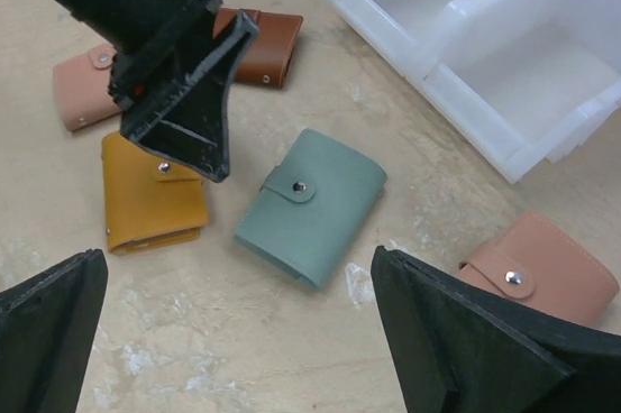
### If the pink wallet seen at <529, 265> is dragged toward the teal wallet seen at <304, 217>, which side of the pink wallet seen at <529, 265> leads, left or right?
left

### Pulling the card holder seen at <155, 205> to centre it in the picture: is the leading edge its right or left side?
right

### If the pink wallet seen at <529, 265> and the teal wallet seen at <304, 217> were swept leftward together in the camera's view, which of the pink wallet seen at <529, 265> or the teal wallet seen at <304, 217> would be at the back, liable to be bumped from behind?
the pink wallet

